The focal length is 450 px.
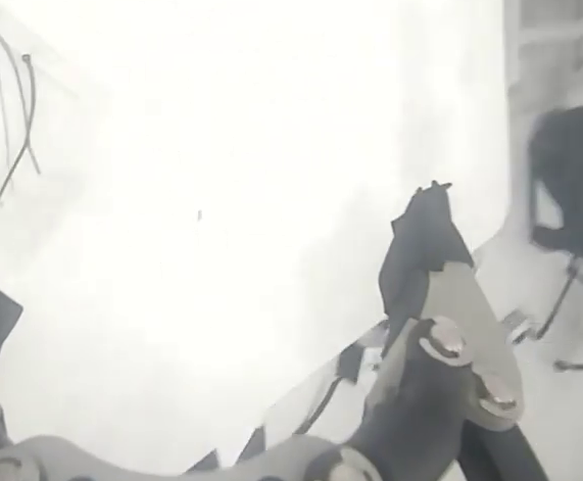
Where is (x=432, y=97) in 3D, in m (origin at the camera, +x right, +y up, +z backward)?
(0.154, 0.172, -0.564)

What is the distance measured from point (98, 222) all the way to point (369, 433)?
0.875ft

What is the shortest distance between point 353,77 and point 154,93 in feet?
0.74

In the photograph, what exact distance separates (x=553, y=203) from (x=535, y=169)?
0.18 meters

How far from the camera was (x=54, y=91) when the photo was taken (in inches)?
10.08

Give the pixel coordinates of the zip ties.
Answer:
(8, 106)

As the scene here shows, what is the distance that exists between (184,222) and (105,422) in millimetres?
160

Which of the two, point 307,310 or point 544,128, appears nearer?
point 307,310

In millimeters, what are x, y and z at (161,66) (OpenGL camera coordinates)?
(-96, 129, -307)

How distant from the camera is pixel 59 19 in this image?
24.8 cm

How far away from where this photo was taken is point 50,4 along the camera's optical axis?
242 mm

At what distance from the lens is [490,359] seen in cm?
9.8

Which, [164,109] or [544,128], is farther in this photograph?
[544,128]

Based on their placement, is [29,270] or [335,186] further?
[335,186]

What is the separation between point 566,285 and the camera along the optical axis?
123.09 inches

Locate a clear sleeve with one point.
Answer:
(57,65)

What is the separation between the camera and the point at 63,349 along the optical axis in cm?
30.2

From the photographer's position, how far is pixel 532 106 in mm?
2450

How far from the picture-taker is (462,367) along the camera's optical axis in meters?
0.09
